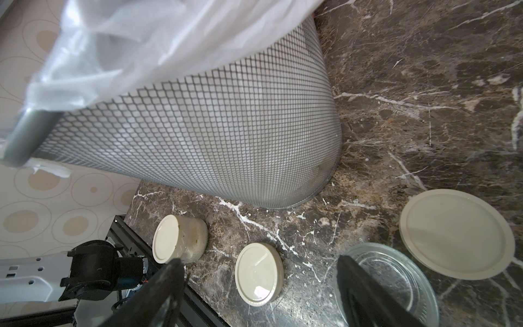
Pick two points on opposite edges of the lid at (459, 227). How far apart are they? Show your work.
Real size ≈ 7.7 cm
Endpoints: (444, 274), (470, 194)
Apparent size = √((470 − 444)² + (274 − 194)²) = 84 px
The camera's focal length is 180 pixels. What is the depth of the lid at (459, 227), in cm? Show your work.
Distance = focal length × real size / apparent size = 180 × 7.7 / 84 = 16.5 cm
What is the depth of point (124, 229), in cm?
60.0
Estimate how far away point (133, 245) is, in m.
0.52
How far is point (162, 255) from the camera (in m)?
0.33
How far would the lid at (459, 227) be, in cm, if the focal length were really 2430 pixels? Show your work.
Distance = focal length × real size / apparent size = 2430 × 7.7 / 84 = 222.8 cm
